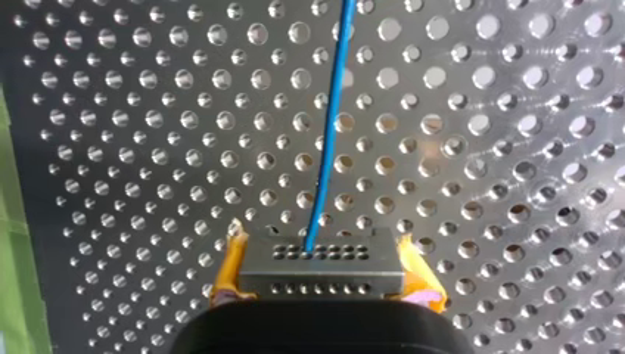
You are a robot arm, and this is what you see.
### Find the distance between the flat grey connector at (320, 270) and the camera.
Around 11.7 cm

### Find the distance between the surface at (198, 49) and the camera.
Around 21.4 cm

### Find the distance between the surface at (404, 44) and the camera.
Around 19.2 cm

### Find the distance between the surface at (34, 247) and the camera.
Around 28.1 cm

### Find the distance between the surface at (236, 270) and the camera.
Around 12.5 cm

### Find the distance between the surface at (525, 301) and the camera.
Around 21.7 cm

